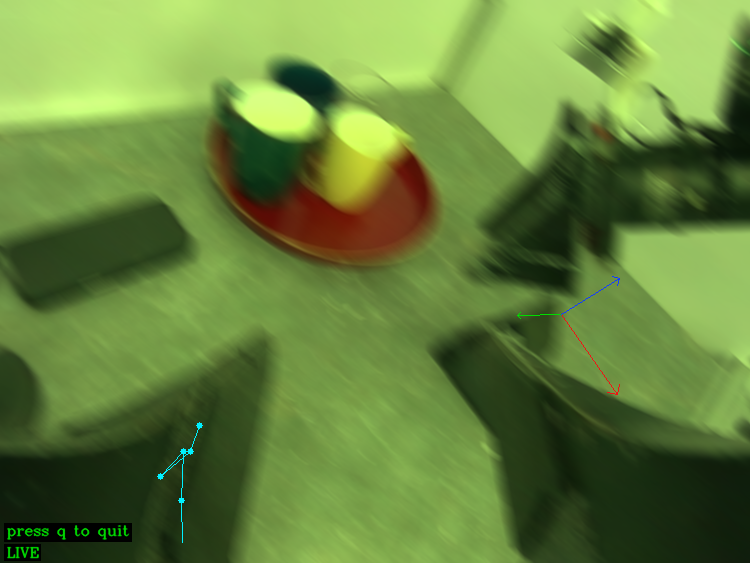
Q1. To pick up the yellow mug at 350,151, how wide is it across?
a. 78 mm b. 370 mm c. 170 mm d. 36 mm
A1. a.

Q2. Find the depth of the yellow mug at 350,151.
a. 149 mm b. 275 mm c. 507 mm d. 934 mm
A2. c.

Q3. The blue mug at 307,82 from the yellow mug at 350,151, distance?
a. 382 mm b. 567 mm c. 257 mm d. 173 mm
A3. d.

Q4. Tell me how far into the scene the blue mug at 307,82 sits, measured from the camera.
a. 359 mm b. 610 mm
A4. b.

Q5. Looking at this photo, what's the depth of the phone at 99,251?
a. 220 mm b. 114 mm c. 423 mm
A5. c.

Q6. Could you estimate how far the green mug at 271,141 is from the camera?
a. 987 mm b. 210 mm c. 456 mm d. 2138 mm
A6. c.

